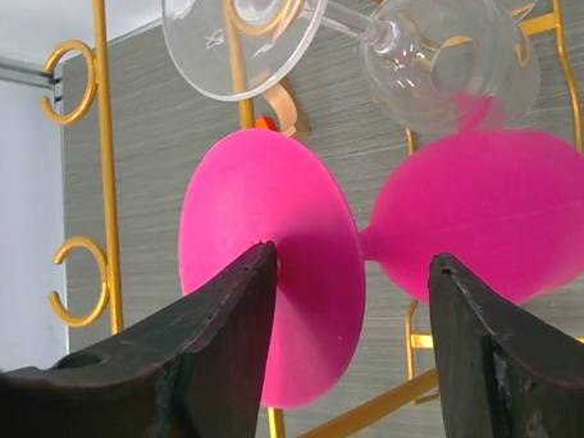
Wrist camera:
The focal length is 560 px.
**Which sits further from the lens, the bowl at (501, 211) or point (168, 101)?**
point (168, 101)

